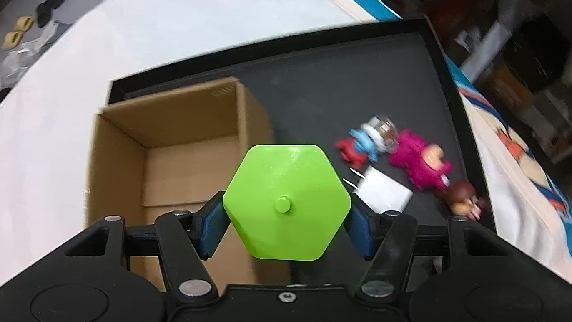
which farther the green hexagonal box @ (286, 201) vs the cardboard box @ (164, 152) - the cardboard box
the green hexagonal box @ (286, 201)_width - 5.1cm
